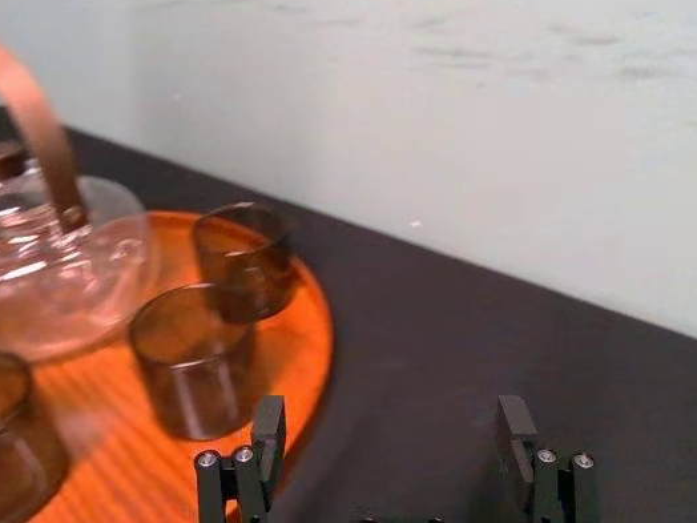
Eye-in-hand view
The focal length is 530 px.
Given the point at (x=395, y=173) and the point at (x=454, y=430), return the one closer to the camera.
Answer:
The point at (x=454, y=430), it seems.
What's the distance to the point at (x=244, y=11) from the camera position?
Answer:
0.469 meters.
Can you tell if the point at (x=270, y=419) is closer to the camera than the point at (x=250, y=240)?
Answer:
Yes.
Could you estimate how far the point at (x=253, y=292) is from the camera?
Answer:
Depth: 0.360 meters.
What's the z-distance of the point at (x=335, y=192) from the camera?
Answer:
Maybe 0.505 meters.
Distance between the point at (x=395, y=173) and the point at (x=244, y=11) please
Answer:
roughly 0.201 meters
